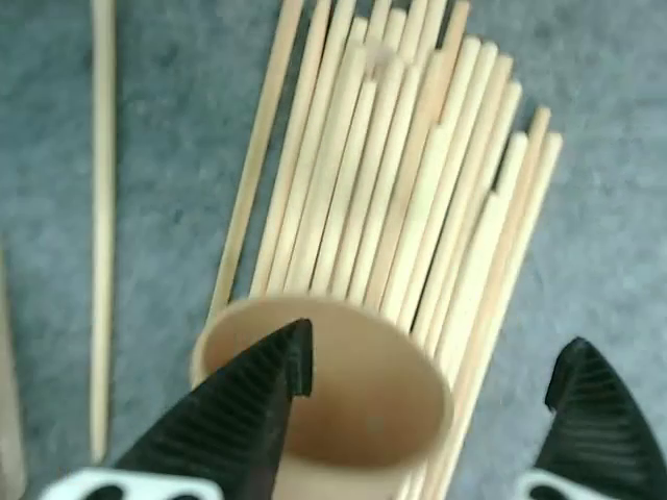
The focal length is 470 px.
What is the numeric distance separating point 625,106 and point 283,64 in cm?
12.2

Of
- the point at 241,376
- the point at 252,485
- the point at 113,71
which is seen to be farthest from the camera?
the point at 113,71

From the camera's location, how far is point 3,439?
18.6cm

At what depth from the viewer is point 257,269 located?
0.171m

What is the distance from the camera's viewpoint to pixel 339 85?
156 millimetres

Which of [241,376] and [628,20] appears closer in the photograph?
[241,376]

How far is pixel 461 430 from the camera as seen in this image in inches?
7.98

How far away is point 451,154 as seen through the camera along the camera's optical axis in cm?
16.6

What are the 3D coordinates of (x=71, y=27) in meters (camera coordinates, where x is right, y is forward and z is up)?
(-0.091, 0.156, 0.074)

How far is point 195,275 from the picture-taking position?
18.2 centimetres

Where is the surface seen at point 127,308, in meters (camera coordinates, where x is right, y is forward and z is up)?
(-0.085, 0.185, -0.023)

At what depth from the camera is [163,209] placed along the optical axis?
0.570 feet

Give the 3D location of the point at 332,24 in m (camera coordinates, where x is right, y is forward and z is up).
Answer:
(-0.004, 0.152, 0.073)

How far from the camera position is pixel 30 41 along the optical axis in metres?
0.156

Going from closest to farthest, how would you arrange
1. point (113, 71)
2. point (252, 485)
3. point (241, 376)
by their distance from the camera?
point (252, 485) → point (241, 376) → point (113, 71)

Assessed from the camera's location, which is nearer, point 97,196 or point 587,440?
point 587,440

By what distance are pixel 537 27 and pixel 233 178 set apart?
0.385 ft

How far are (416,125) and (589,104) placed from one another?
0.064 m

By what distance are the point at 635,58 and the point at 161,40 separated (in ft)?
0.533

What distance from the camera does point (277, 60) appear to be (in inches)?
6.15

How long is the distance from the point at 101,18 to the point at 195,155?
0.168 feet

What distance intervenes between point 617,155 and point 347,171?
100 millimetres

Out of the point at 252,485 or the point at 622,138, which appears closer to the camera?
the point at 252,485
